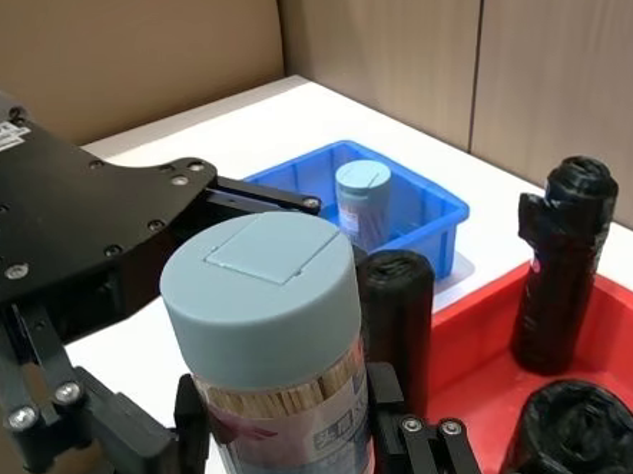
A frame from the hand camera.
depth separation the surface at (291, 470) to the surface at (590, 42) (inches)	15
camera range to the surface at (327, 56) (inches)	34
range the tall black rolls seen at (564, 244) to the surface at (282, 378) (inches)	11
farther item, the surface at (543, 300) vs the surface at (156, 118)	surface at (156, 118)
estimated depth of the tall black rolls seen at (564, 244) (inches)	14
